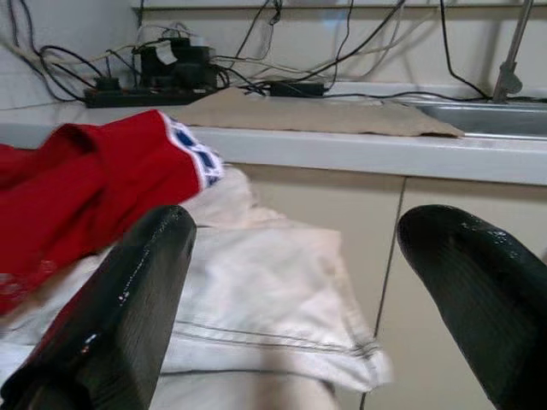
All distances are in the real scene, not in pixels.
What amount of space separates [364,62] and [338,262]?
2.312 ft

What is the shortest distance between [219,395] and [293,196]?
288mm

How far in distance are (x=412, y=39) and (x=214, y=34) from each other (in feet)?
1.551

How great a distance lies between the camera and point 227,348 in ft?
0.542

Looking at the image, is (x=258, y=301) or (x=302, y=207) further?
(x=302, y=207)

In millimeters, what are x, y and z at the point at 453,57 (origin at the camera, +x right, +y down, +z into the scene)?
(410, -331, 786)

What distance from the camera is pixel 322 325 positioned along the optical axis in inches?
7.55

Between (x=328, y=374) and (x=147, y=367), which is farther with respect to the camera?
(x=328, y=374)

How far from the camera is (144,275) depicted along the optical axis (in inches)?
2.65

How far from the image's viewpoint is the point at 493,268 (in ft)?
0.219

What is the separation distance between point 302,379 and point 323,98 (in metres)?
0.707

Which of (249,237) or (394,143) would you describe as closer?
(249,237)

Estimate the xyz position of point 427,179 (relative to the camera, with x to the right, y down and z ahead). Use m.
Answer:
(0.171, -0.025, 0.383)

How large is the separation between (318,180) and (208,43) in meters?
0.635

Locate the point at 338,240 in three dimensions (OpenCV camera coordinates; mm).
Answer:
(49, 30, 267)

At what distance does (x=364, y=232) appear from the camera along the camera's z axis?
1.386ft

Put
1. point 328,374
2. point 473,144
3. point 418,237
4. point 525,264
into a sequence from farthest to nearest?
point 473,144
point 328,374
point 418,237
point 525,264

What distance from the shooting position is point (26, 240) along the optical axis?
0.696 ft

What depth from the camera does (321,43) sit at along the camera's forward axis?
82.1 centimetres

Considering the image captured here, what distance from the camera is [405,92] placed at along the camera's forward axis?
0.812 metres

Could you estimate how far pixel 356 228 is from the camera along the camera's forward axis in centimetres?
42.2

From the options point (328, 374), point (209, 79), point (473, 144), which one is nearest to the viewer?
point (328, 374)

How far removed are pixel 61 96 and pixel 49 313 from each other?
60.7cm
